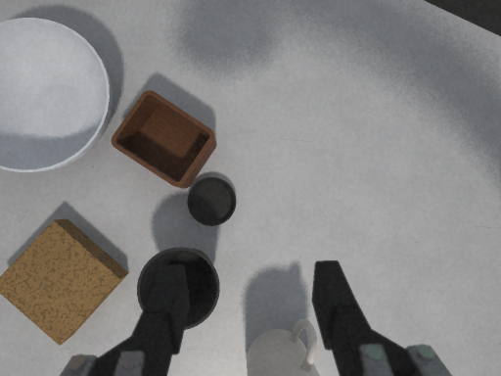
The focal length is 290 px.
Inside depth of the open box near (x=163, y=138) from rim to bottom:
1.7 inches
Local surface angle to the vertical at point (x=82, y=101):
87 deg
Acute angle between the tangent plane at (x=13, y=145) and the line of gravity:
43 deg
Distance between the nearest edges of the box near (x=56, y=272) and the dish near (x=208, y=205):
4.4 inches
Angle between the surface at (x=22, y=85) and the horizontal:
34 deg
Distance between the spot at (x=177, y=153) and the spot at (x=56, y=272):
8.0 inches
